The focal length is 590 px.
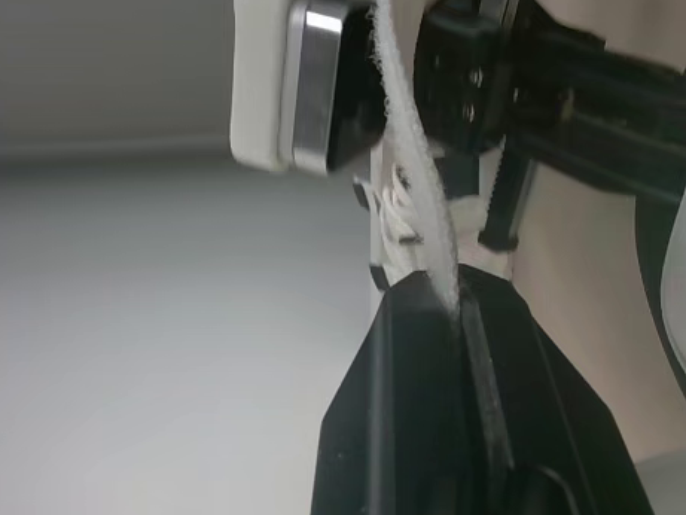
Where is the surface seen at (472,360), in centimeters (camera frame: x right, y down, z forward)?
(1.5, 1.2, 6.7)

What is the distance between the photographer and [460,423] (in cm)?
6.1

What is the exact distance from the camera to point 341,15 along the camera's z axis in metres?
0.12

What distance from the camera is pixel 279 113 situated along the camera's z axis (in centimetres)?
12.8

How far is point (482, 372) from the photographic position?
6.4 cm

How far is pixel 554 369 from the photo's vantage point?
6.4cm

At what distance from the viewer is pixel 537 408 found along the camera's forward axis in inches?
2.34

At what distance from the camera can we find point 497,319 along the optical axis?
0.07 meters

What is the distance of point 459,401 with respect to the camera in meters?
0.06

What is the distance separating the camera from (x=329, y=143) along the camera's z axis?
12.8 cm

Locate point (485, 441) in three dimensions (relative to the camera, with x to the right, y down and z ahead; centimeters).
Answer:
(1.5, 1.9, 6.0)

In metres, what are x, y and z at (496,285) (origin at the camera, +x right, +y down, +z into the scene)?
(0.020, 0.004, 0.077)
